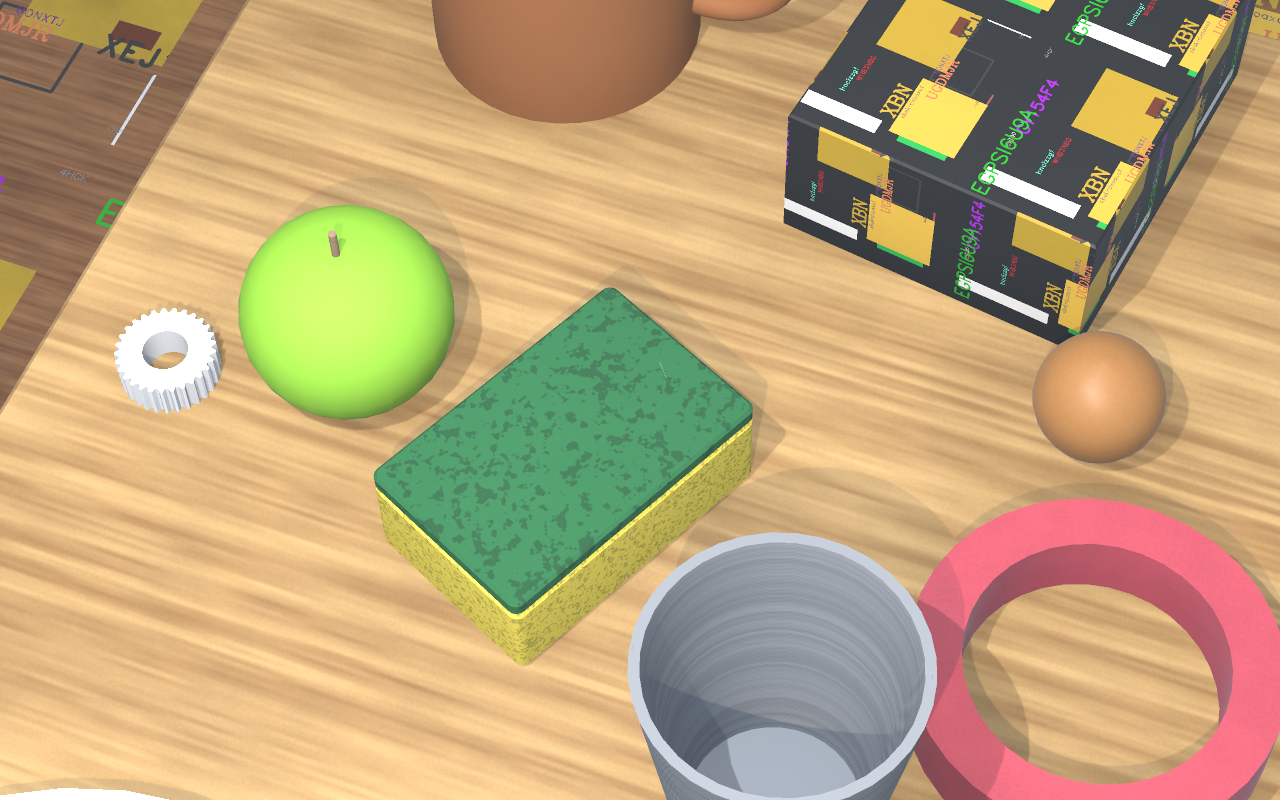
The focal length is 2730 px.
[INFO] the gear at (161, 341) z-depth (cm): 86
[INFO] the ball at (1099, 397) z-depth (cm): 80
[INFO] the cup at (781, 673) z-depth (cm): 76
